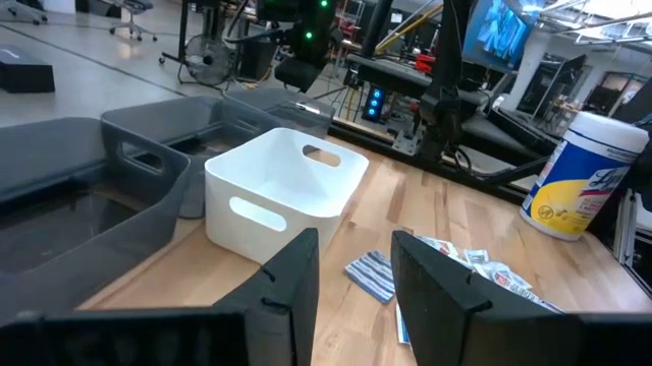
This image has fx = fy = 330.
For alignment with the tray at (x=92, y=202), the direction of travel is left.
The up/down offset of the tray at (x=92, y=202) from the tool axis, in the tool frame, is 8.7 cm down.
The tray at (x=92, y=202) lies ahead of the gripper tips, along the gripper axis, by 24.2 cm.
